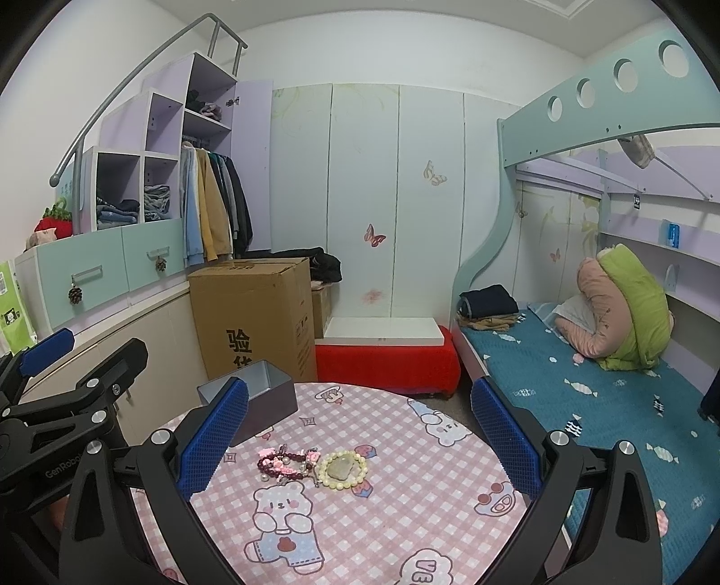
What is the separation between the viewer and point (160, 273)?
3.005 feet

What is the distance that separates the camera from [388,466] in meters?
0.329

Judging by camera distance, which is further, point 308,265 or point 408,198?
point 408,198

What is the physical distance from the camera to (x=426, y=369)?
1.411 metres

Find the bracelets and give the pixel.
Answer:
(288, 464)

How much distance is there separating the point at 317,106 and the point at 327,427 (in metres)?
1.664

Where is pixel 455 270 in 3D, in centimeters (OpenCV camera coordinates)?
(56.6, -18.7, 160.7)

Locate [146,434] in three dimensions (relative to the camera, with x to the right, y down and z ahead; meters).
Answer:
(-0.751, 0.466, 0.672)

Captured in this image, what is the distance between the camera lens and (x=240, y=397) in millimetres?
100

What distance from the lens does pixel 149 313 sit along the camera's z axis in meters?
0.762

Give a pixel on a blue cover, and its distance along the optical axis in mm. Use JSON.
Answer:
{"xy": [585, 405], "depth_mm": 727}

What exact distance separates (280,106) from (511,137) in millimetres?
1369

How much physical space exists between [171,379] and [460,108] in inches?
79.47

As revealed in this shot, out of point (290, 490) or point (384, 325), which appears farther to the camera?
point (384, 325)

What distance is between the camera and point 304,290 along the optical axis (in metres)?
1.166

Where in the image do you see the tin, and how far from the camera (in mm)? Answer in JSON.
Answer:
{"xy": [266, 396], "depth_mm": 390}

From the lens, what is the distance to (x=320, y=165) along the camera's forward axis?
1.464 metres

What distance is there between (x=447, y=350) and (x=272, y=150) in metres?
1.524

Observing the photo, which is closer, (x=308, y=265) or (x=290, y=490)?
(x=290, y=490)

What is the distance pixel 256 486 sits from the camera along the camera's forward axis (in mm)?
284
